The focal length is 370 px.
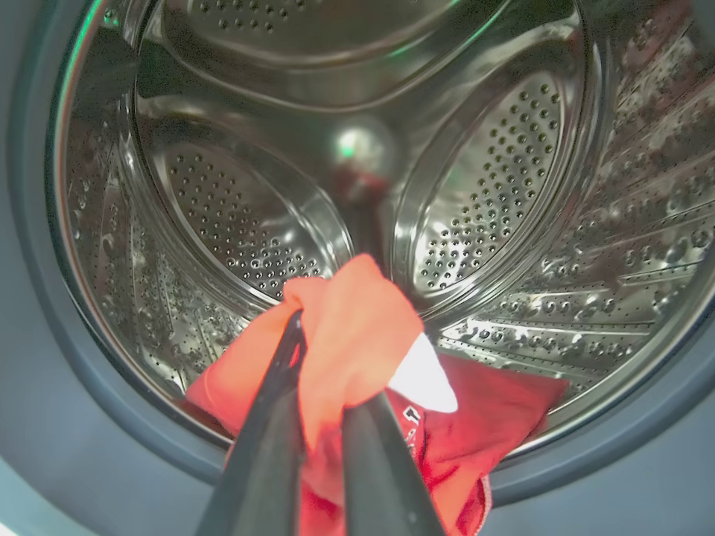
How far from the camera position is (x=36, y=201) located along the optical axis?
144mm

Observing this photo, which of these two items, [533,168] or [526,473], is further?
[533,168]

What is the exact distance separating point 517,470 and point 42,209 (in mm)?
283

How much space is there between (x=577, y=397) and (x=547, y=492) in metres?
0.056

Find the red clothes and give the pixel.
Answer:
[357,327]

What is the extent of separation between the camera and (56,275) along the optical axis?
16.2 cm

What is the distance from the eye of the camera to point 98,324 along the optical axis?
0.193 m

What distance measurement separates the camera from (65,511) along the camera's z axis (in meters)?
0.125

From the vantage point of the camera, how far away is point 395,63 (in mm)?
371

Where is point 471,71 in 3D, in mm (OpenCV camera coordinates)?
(109, -189, 366)

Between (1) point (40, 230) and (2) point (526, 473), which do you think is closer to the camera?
(1) point (40, 230)

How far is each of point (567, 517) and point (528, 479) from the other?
0.084 ft

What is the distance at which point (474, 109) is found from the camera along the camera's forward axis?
0.382 metres

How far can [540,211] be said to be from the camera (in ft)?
1.204

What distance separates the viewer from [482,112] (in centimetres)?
38.1

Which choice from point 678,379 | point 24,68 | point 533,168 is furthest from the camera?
point 533,168

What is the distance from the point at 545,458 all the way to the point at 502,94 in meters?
0.321

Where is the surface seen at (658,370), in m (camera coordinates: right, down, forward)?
(0.142, 0.049, 0.178)
